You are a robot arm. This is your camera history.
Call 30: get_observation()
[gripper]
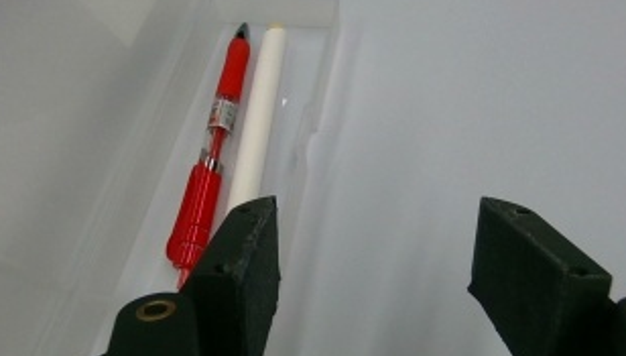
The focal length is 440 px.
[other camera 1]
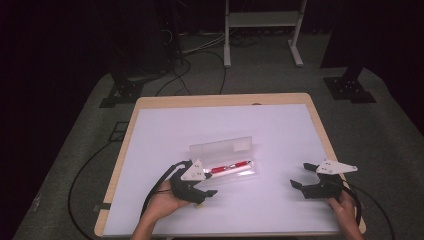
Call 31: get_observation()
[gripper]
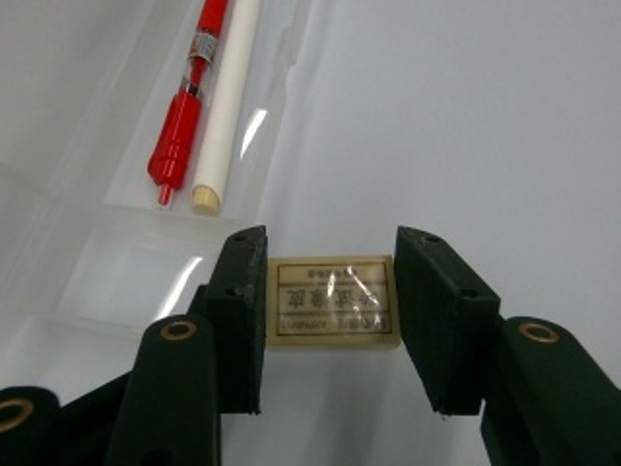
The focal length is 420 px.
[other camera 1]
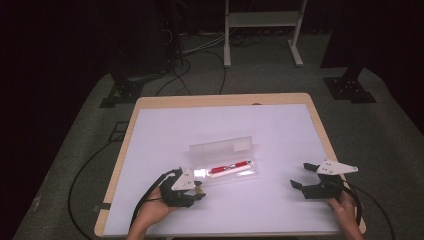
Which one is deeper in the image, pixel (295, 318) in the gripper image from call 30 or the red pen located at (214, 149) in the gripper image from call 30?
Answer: the red pen located at (214, 149) in the gripper image from call 30
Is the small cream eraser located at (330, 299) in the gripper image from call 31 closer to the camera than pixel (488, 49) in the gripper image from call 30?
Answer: yes
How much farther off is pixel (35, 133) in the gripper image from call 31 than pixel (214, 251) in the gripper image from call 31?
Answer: 3.6 cm
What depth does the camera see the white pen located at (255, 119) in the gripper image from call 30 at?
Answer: 20.6 cm
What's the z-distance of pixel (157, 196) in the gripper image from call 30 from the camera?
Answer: 20.2 cm
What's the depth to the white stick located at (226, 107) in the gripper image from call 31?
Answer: 17.6 cm
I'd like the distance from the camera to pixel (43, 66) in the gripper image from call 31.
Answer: 21.6 cm
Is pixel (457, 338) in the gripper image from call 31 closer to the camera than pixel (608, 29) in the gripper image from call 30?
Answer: yes
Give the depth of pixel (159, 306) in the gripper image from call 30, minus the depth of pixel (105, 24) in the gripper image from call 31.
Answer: -15.5 cm
